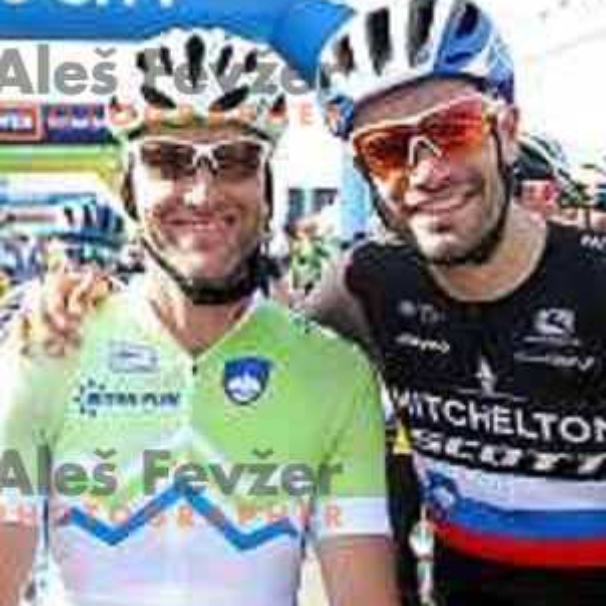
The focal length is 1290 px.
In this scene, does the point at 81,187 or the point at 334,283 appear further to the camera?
the point at 81,187

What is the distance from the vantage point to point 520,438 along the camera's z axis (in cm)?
191

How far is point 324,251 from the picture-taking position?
7332 mm

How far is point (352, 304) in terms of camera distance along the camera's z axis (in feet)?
6.84

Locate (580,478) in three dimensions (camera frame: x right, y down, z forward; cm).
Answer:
(41, 26, 192)

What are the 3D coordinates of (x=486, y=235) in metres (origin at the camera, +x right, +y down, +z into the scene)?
(0.27, -0.10, 1.91)

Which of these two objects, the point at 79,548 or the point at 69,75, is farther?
the point at 69,75

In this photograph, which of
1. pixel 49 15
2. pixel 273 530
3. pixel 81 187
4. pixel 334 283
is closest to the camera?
pixel 273 530

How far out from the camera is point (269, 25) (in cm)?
443

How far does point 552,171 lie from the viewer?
12.6 feet

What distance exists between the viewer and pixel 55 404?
5.82 ft

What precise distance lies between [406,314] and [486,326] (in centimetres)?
14

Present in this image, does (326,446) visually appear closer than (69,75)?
Yes

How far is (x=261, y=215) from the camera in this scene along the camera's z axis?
191 centimetres

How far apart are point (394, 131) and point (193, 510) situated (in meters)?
0.63

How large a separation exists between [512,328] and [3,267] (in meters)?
6.10

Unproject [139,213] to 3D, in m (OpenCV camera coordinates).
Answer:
(-0.24, -0.13, 1.91)

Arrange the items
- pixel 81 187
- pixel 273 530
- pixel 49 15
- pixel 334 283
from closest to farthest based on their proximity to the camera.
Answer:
pixel 273 530
pixel 334 283
pixel 49 15
pixel 81 187

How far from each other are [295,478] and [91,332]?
1.18ft

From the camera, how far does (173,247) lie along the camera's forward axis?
1.84 meters

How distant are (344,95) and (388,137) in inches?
4.2

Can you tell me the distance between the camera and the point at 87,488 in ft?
5.86

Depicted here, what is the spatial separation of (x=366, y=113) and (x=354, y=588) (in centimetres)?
70
